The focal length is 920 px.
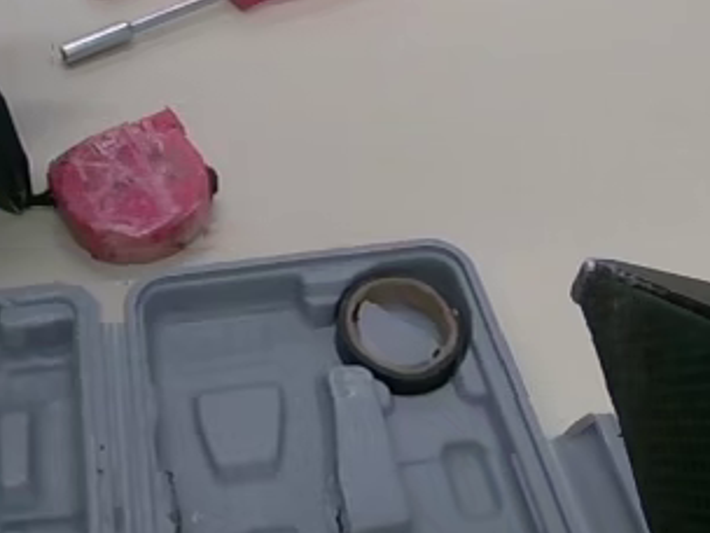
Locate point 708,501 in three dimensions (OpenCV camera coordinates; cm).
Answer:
(3.0, 2.0, 8.5)

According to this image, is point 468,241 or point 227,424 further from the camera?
point 468,241

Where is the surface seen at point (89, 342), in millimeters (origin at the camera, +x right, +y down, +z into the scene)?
(-85, 24, 285)

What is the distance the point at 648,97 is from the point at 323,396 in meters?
0.207

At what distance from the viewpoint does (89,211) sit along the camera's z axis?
0.322m

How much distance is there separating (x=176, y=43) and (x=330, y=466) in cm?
21.7

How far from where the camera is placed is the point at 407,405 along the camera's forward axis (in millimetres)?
294

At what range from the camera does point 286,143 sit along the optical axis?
37.1 cm

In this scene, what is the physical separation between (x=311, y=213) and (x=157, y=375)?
0.302 feet

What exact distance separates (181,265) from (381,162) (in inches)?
3.66

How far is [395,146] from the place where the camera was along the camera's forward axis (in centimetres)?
37.4

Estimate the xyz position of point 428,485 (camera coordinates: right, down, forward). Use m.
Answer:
(0.020, 0.064, 0.277)

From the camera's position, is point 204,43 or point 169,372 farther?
point 204,43

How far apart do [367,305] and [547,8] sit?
20.1 cm

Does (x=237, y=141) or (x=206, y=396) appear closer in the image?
(x=206, y=396)

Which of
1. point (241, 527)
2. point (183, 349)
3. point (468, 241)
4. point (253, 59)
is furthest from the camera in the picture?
point (253, 59)

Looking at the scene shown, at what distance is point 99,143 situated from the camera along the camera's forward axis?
338 mm

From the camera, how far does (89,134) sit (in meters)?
0.365

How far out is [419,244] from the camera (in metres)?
0.319

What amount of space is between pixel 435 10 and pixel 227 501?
0.258 meters

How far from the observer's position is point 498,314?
12.92 inches

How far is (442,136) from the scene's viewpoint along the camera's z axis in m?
0.380

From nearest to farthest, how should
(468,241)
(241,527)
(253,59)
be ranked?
(241,527), (468,241), (253,59)
